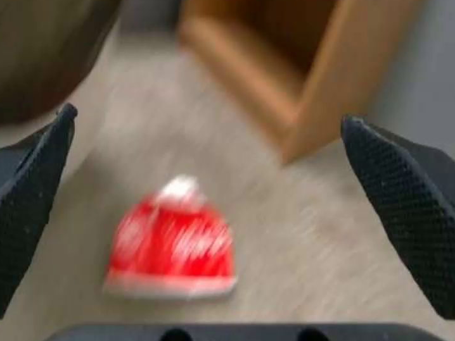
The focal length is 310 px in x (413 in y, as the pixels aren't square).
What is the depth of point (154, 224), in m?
0.374
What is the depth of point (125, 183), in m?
0.467
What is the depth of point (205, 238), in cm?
39.1
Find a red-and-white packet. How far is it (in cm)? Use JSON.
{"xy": [173, 242], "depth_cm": 36.9}
